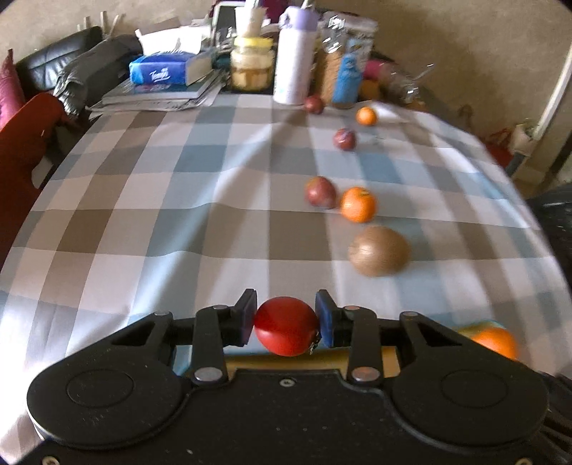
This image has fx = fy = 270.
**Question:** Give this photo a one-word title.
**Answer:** Gripping

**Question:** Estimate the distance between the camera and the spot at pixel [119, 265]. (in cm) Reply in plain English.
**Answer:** Along the camera's viewing axis, the spot at pixel [119, 265] is 22.7 cm out.

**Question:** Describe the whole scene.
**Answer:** A black gripper holds a round red object over a table with a striped or checked cloth. Several round items in red, orange and tan lie in a loose line across the table. Jars, bottles and a blue and white box stand at the far end, with chairs around the sides.

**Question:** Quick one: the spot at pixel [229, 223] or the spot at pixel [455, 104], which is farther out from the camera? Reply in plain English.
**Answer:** When the spot at pixel [455, 104] and the spot at pixel [229, 223] are compared by camera distance, the farther is the spot at pixel [455, 104].

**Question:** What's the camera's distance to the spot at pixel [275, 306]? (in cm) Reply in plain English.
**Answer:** The spot at pixel [275, 306] lies at roughly 12.8 cm from the camera.

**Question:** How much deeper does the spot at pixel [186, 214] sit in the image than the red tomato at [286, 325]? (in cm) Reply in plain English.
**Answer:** The depth gap between the red tomato at [286, 325] and the farther spot at pixel [186, 214] is 15.5 cm.

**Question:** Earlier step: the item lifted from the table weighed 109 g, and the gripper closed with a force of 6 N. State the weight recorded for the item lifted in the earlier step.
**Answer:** 109 g

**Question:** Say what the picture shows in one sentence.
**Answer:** A black gripper grasps a round red item above a cloth-covered table where other round, fruit-like items and some containers are set out.

